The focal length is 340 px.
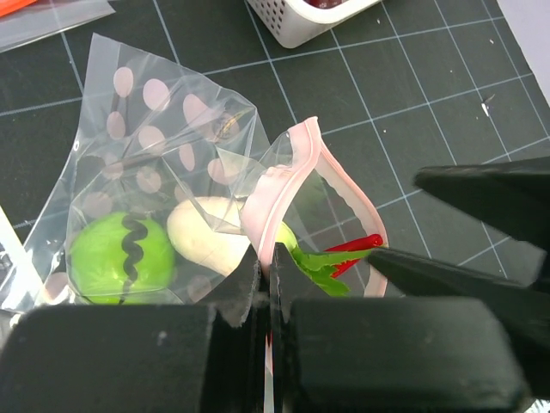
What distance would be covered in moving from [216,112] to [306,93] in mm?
118

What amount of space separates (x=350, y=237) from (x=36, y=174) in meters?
0.326

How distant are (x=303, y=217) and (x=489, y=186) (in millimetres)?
230

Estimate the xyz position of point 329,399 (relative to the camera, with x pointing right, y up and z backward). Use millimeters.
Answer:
(5, -16, -29)

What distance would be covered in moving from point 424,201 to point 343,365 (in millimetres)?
446

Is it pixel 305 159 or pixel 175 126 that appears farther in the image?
pixel 175 126

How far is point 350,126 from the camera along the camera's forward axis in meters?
0.425

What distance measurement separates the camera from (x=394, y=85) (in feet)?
1.515

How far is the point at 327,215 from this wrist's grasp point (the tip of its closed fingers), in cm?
24.9

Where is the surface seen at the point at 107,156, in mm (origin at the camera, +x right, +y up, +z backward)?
(-167, 52, -333)

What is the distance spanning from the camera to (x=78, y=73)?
0.341 m

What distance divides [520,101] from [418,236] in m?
0.315

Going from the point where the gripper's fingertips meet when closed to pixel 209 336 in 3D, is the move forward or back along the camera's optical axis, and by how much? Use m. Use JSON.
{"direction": "back", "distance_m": 0.115}

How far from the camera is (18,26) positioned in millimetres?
332

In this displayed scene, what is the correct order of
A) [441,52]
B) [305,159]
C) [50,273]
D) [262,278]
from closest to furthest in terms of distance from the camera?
[262,278]
[305,159]
[50,273]
[441,52]

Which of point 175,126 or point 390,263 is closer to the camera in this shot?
point 390,263

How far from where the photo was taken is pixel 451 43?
514mm

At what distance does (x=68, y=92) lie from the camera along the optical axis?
33.4 centimetres

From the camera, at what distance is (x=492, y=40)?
54.5 centimetres

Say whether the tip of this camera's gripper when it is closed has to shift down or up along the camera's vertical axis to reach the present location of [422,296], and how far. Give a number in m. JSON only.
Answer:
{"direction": "down", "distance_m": 0.023}

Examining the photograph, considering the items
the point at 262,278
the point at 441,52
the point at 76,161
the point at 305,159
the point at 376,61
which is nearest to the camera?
the point at 262,278

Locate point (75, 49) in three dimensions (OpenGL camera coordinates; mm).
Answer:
(-208, 164, -345)

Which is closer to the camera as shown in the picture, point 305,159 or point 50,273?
point 305,159

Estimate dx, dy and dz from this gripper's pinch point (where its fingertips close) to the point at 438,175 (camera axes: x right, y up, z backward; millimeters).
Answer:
(90, 36, -29)

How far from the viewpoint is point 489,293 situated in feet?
0.414

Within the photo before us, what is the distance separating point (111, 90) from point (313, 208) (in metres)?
0.249

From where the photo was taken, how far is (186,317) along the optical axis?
3.3 centimetres
